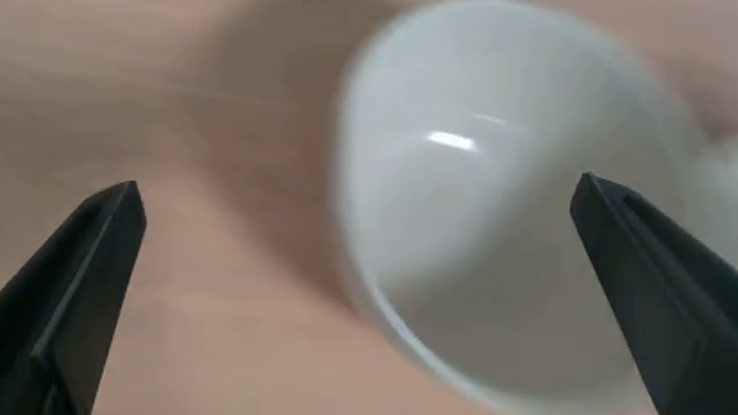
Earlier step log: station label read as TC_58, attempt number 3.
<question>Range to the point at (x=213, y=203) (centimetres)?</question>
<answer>19.9 cm.</answer>
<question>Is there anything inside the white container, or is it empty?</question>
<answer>It looks empty.</answer>
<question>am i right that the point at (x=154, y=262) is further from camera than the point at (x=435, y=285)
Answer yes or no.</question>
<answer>No.</answer>
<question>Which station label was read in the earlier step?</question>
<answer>TC_58</answer>
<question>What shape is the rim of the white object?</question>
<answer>Its rim is rounded, like a circle or an oval.</answer>
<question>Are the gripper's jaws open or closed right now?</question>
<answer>Open</answer>
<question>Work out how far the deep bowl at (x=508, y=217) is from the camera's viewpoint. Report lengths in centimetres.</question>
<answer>24.8 cm.</answer>
